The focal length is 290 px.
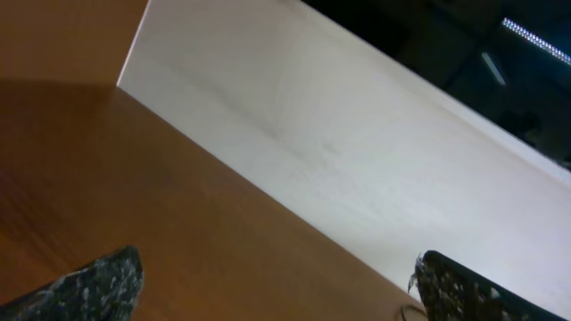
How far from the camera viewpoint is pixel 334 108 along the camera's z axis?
23.81 inches

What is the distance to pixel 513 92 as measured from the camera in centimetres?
58.9

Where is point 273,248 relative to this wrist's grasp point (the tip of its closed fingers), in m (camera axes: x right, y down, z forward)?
(-0.021, 0.117, 0.406)

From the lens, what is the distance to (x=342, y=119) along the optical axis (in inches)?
23.84

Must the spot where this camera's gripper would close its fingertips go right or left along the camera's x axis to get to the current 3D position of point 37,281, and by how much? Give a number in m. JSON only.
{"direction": "left", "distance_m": 0.224}

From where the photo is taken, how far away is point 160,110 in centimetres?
70.0

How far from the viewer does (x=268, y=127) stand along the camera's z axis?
0.645 m

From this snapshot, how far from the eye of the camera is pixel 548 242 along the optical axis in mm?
557

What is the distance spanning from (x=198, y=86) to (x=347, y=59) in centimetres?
33.8

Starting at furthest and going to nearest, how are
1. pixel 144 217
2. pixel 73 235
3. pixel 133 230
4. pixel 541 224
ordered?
pixel 541 224 > pixel 144 217 > pixel 133 230 > pixel 73 235

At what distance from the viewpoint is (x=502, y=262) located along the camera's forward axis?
582 mm

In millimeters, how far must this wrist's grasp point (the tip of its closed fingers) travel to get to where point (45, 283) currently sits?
287

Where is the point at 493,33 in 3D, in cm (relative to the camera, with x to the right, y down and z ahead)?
(41.9, -25.8, 57.8)

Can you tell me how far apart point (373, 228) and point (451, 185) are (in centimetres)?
18.1

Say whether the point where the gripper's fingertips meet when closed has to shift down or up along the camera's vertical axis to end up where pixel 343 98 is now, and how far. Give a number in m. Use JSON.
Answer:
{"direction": "up", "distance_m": 0.163}

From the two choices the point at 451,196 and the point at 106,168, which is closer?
the point at 106,168

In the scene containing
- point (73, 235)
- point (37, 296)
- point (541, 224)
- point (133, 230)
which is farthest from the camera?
point (541, 224)

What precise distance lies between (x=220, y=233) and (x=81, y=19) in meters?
0.477

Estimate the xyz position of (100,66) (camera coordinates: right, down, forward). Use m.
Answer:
(-0.410, -0.209, 0.633)

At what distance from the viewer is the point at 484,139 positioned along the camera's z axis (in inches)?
21.70

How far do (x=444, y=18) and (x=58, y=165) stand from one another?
0.731 m

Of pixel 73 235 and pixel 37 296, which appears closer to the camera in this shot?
pixel 37 296

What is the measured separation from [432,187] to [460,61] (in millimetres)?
272

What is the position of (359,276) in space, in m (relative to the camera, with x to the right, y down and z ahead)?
(0.146, 0.232, 0.577)

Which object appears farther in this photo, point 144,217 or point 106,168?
point 106,168

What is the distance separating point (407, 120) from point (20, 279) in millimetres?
604

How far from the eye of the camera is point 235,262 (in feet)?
1.376
